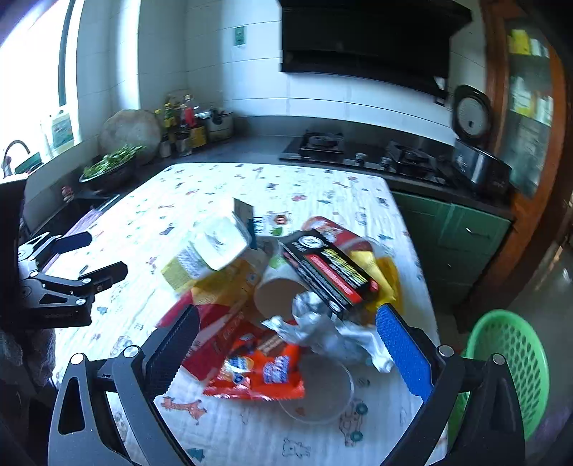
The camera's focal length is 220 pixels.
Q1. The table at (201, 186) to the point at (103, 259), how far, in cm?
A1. Straight line: 32.4cm.

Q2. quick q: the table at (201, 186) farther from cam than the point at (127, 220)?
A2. yes

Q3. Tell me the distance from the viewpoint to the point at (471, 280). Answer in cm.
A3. Approximately 83.4cm.

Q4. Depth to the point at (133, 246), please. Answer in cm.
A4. The depth is 35.0cm.

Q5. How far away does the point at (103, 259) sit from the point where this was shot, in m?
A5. I'd estimate 0.319m.

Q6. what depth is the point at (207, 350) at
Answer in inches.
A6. 7.2in, roughly.

